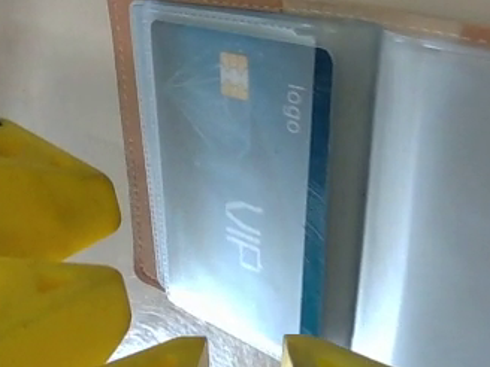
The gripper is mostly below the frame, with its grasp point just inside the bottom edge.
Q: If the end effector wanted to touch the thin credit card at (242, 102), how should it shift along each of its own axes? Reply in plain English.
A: 0.1 centimeters left, 2.2 centimeters up and 6.0 centimeters forward to reach the thin credit card.
